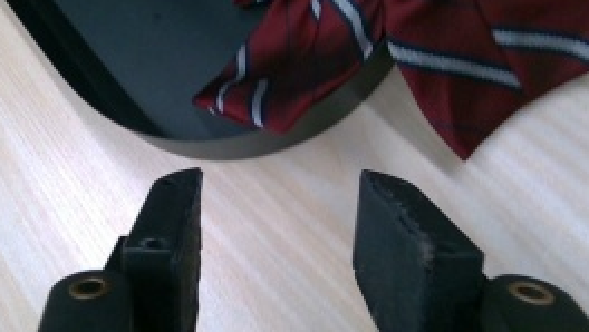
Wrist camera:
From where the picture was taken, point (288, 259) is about 181 millimeters away.
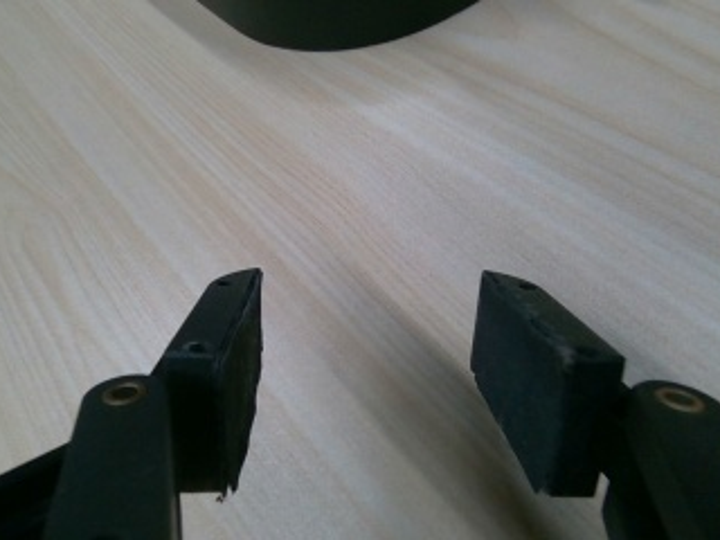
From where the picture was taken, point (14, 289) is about 172 millimeters away.
